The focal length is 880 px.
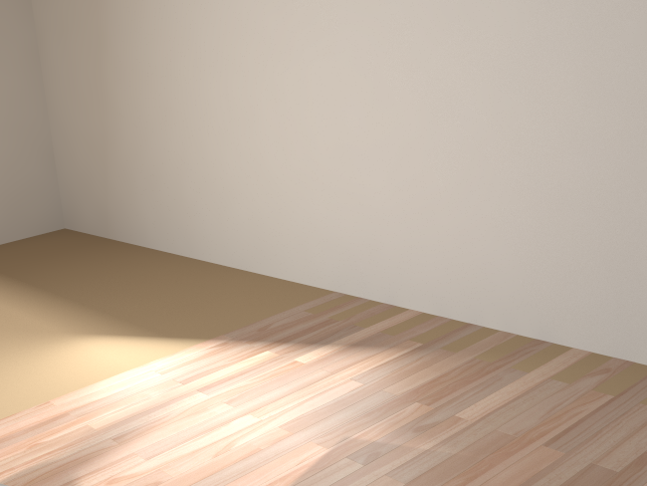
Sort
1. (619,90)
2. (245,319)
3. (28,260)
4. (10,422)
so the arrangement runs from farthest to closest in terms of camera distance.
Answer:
(28,260)
(245,319)
(10,422)
(619,90)

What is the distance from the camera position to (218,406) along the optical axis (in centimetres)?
332

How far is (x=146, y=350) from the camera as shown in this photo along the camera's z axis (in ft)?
13.1

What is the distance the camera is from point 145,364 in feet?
12.5

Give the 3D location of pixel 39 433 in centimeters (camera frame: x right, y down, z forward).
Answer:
(-103, 68, 327)

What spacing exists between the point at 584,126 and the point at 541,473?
1235 mm

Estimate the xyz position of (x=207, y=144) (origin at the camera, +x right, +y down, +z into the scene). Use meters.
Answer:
(-0.68, -0.57, 5.07)

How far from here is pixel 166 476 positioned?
9.38 feet

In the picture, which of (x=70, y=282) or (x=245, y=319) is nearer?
(x=245, y=319)

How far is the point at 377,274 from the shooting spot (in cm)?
422

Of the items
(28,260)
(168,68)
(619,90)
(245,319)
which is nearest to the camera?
(619,90)

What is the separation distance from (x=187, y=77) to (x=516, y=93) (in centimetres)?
233

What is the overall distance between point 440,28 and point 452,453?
1687mm

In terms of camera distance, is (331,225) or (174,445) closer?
(174,445)

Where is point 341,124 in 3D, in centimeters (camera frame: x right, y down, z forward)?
(9, -56, 415)

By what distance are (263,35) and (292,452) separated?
2303 mm

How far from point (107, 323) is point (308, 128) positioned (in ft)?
4.55

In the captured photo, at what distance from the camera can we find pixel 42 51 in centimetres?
649

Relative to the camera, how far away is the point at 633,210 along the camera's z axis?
3117mm

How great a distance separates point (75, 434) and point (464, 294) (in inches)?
65.7

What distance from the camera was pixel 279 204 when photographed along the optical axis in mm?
4681

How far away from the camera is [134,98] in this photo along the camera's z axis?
220 inches

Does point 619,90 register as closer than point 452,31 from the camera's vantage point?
Yes
